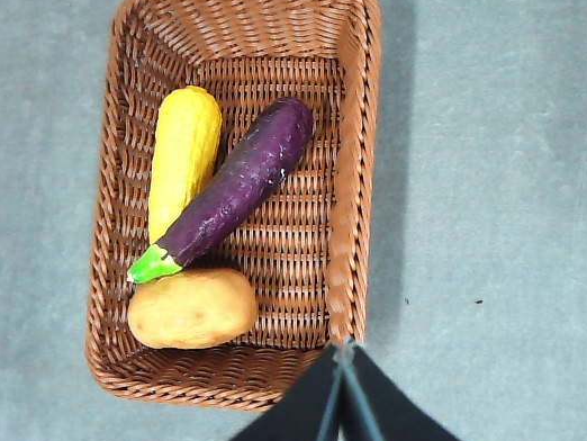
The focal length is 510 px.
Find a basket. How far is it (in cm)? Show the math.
Location: (351, 158)
Opposite edges: (98, 187), (370, 203)
Size in the image = sqrt((370 - 98)^2 + (203 - 187)^2) = 272 px
Real size: about 18.8 cm
Depth = focal length * real size / size in the image = 510 * 18.8 / 272 = 35.2 cm
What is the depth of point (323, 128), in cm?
38.6
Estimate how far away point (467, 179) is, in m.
0.381
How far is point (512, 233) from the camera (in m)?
0.374
